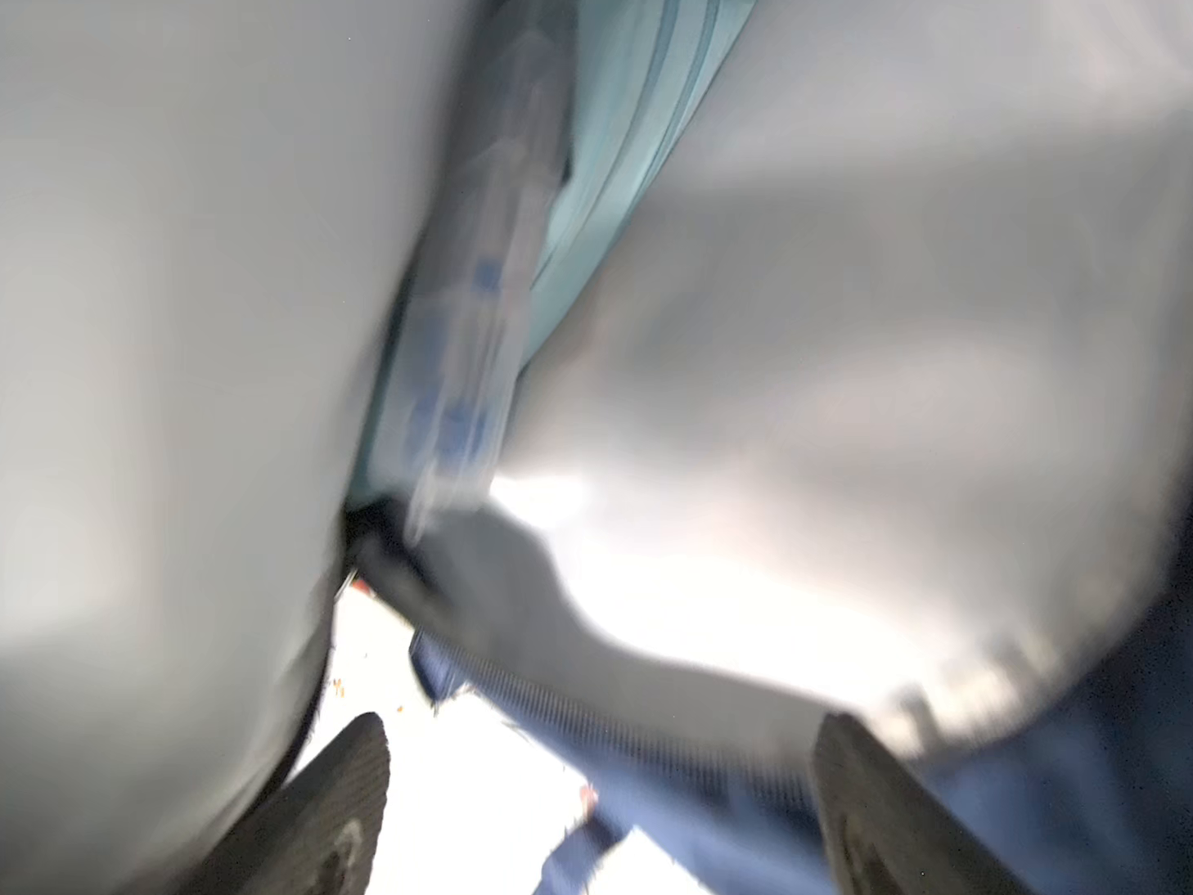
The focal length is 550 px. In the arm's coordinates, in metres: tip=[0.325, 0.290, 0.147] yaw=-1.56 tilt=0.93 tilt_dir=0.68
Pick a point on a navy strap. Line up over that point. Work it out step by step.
Navy strap: at (571, 863)
Where the gripper would land: (601, 744)
Offset right in the picture ~ -0.132 m
Offset up in the picture ~ -0.103 m
Picture right, in the arm's axes = (cos(yaw), sin(yaw)) = (cos(-1.56), sin(-1.56)) = (0.011, -1.000)
Picture up, in the arm's axes = (-sin(yaw), cos(yaw)) = (1.000, 0.011)
Move = offset right * picture right + offset up * picture up = -0.132 * (0.011, -1.000) + (-0.103) * (1.000, 0.011) = (-0.104, 0.131) m
New position = tip + move = (0.325, 0.290) + (-0.104, 0.131) = (0.221, 0.421) m
Distance to move = sqrt((-0.104)**2 + 0.131**2) = 0.167 m
Already lined up (within 0.02 m)? 0.167 >= 0.02, so no
